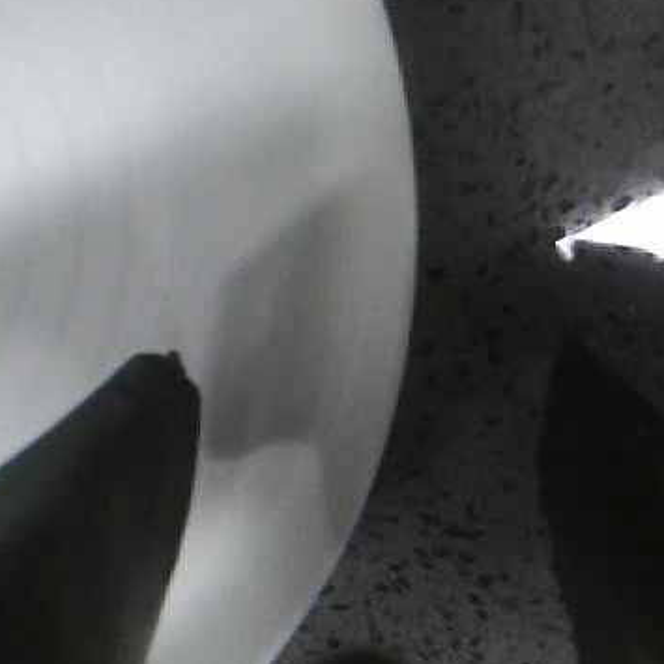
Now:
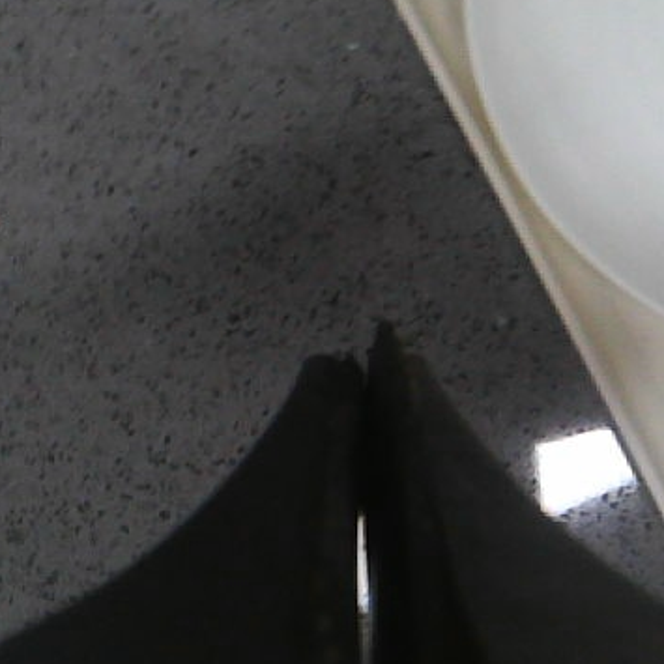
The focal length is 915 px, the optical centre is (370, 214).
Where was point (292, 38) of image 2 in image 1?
out of view
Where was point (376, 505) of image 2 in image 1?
on the gripper
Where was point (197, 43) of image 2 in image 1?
out of view
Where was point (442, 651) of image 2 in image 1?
on the gripper
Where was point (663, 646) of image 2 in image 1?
on the gripper
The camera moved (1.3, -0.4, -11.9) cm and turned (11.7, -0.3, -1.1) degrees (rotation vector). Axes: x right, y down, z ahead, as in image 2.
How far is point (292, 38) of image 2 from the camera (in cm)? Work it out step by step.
Same point in image 1: out of view, so can't triangulate
Estimated depth ≈ 25.1 cm
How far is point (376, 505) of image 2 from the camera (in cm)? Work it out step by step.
Same point in image 1: it moves with the camera, so can't triangulate
Estimated depth ≈ 10.2 cm
